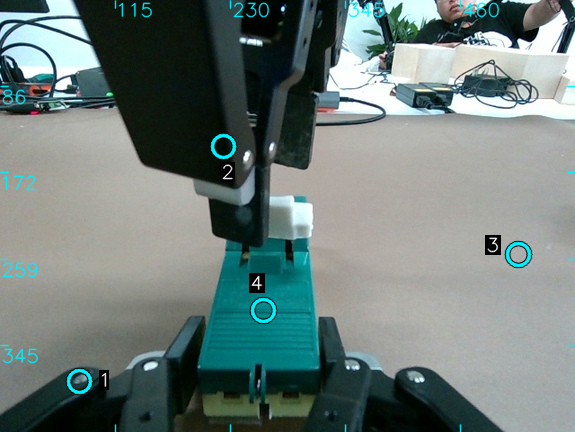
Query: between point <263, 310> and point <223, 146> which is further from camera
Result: point <263, 310>
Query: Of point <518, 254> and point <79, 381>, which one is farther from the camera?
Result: point <518, 254>
